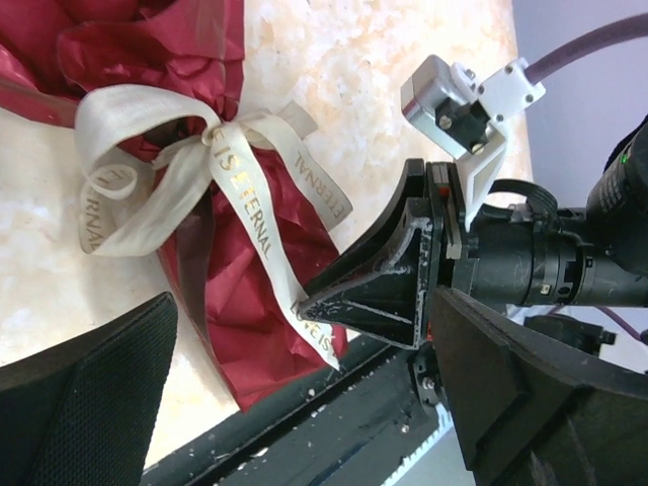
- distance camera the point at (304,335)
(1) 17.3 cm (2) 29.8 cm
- (2) 29.8 cm
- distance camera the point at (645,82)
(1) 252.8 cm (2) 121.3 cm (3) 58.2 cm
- (3) 58.2 cm
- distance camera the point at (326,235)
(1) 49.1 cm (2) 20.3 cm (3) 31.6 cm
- (3) 31.6 cm
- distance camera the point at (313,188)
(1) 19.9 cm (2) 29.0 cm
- (2) 29.0 cm
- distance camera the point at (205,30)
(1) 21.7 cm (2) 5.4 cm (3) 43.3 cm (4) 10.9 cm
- (1) 21.7 cm
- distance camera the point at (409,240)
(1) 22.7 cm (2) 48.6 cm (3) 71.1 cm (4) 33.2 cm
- (1) 22.7 cm
